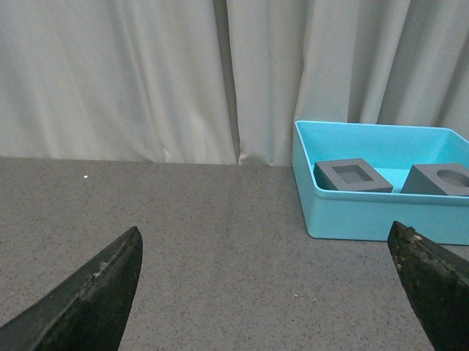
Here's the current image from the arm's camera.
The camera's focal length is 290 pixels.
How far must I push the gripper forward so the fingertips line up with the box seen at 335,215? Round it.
27 centimetres.
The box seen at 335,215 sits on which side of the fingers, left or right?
Right.
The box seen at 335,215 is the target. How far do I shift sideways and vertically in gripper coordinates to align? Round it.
Right: 14 centimetres; down: 19 centimetres.
